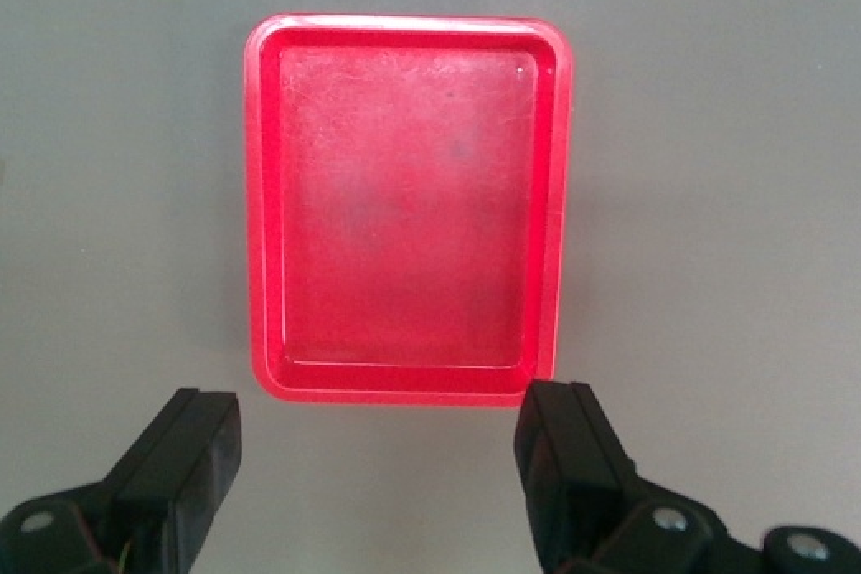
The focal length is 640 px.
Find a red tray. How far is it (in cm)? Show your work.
Pixel: (408, 136)
Edges: (401, 403), (409, 17)
Span in pixels = √((409 - 401)² + (403 - 17)²) = 386 px
True span ≈ 33.2 cm
Depth = focal length × true span / span in pixels = 640 × 33.2 / 386 = 55.0 cm
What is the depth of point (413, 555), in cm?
62.4
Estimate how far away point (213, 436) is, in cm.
17.7
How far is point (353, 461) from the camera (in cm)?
60.6
